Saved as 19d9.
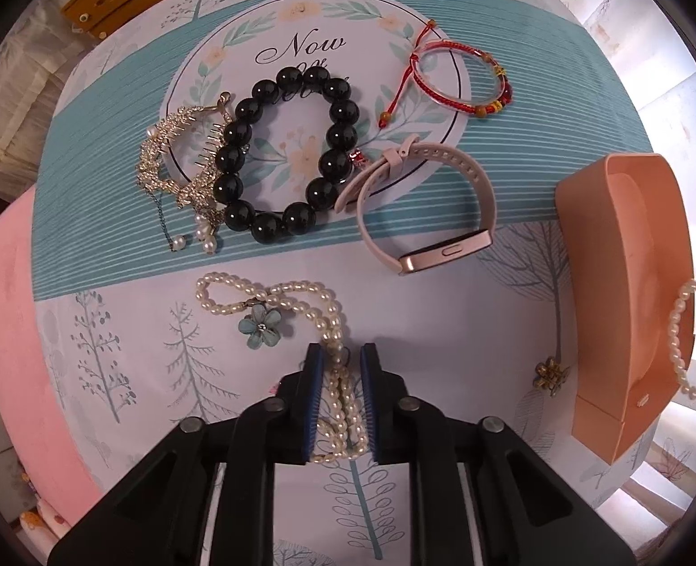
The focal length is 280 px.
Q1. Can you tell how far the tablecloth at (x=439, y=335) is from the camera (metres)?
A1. 0.130m.

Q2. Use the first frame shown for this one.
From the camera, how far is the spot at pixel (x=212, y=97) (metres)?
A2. 0.132m.

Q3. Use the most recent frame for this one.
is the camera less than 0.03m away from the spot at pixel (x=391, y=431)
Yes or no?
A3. No.

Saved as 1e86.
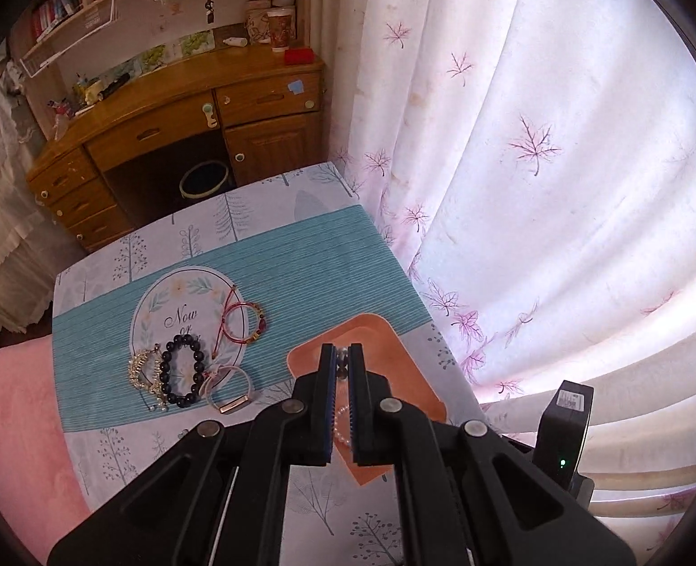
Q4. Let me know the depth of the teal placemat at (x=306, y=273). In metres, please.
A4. 0.404m.

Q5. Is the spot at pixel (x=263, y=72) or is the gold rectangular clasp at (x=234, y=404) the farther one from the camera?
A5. The spot at pixel (x=263, y=72).

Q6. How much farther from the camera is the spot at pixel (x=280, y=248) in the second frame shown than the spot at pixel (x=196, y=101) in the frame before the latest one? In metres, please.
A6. 0.287m.

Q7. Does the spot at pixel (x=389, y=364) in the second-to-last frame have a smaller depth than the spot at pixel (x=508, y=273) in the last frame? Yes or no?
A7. Yes.

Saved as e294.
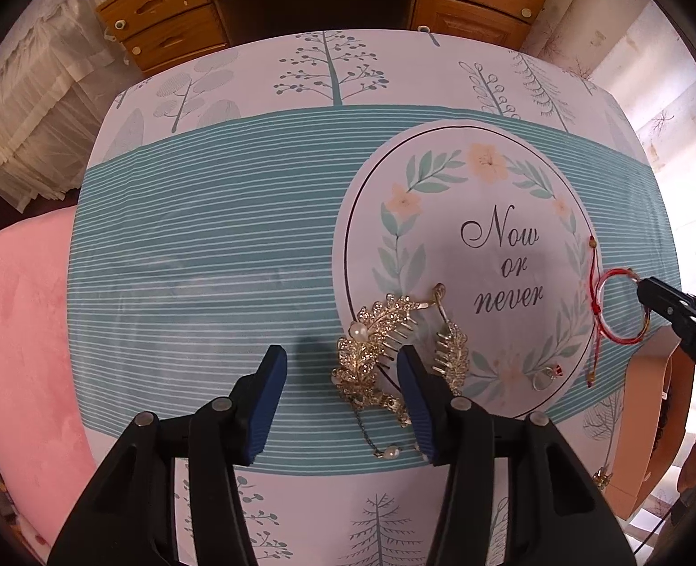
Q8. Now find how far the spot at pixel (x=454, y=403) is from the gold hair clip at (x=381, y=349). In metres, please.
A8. 0.059m.

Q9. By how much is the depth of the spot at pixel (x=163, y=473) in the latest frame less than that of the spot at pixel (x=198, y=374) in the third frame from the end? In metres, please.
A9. 0.086m.

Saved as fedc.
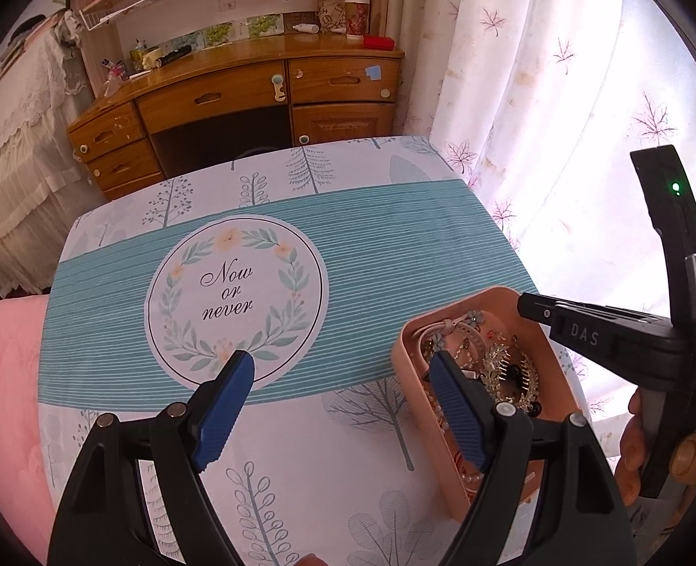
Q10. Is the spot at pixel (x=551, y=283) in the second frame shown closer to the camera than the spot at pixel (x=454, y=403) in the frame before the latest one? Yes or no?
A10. No.

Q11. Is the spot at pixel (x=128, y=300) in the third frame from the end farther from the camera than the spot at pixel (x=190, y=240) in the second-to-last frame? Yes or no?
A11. Yes.

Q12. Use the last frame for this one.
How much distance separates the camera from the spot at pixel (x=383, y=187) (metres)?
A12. 0.348m.

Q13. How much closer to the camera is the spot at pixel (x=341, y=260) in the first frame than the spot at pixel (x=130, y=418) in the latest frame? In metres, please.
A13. 0.052m.

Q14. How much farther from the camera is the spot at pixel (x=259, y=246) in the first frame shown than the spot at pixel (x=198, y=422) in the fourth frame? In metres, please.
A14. 0.066m.

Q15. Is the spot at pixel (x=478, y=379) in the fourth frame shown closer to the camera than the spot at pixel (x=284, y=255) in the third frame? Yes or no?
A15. No.

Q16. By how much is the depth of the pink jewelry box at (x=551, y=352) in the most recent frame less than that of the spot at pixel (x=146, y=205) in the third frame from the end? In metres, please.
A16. 0.703m.

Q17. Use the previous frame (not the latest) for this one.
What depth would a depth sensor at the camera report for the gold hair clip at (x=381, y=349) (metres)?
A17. 0.133m.

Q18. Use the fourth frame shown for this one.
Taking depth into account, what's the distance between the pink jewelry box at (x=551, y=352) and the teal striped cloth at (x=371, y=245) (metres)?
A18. 0.216m.

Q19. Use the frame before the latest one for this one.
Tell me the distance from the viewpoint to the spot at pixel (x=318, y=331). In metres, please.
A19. 0.143m.

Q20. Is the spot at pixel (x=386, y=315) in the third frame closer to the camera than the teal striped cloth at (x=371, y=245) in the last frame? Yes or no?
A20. Yes.

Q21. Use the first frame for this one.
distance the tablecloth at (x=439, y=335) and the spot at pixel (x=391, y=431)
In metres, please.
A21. 0.070m.

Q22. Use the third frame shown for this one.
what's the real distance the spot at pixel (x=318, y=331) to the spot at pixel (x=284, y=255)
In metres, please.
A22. 0.045m.

